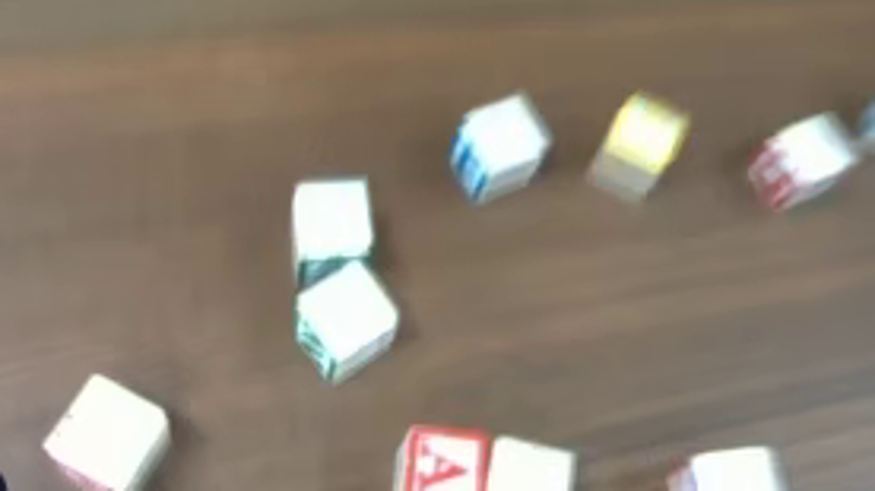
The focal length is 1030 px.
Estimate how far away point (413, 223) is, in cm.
45.9
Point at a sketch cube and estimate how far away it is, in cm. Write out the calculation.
Pixel: (505, 134)
Endpoints: (453, 170), (544, 125)
Apparent size = √((544 − 453)² + (170 − 125)²) = 102 px
True size ≈ 4.6 cm
Distance = focal length × true size / apparent size = 1030 × 4.6 / 102 = 46.5 cm
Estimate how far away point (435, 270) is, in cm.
44.9
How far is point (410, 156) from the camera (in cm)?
47.7
